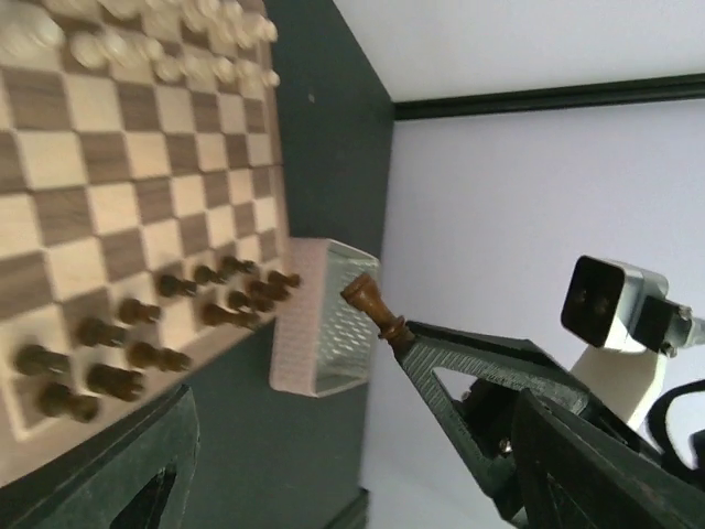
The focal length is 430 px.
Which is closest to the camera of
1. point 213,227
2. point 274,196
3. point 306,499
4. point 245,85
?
point 213,227

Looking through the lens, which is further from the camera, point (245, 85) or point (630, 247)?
point (630, 247)

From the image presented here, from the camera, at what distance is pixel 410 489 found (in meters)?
0.758

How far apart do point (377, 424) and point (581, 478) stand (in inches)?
29.94

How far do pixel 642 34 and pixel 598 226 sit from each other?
11.13 inches

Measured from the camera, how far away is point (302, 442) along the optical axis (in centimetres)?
54.3

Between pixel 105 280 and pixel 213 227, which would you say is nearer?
pixel 105 280

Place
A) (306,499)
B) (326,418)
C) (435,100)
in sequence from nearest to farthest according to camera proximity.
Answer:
(306,499), (326,418), (435,100)

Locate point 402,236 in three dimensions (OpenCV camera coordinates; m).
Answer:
(0.092, -0.058, 0.828)

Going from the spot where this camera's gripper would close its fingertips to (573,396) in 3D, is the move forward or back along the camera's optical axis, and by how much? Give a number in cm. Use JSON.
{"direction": "forward", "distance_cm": 9.2}

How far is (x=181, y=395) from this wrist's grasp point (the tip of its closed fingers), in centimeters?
3.7

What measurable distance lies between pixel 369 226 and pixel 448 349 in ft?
1.776

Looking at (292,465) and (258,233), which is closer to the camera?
(258,233)

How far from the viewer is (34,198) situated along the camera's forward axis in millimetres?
214

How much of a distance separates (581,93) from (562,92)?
0.030 meters

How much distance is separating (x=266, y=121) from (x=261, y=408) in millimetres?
289

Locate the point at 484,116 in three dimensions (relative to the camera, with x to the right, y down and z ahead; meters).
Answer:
(0.244, -0.283, 0.810)

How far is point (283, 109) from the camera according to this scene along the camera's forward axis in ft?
1.522

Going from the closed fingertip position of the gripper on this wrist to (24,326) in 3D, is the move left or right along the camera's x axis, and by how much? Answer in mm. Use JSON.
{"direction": "left", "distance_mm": 165}

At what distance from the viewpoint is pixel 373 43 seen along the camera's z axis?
27.22 inches

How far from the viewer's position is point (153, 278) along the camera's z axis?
0.938 feet

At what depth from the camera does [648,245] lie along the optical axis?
0.683 m

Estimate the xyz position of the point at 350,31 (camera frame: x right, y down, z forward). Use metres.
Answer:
(-0.005, -0.351, 0.641)

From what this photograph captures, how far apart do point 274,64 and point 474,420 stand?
0.392 meters

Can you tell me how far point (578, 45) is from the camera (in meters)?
0.640

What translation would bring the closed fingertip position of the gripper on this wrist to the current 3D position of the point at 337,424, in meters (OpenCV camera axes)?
(-0.025, 0.201, 0.545)

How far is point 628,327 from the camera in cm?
19.9
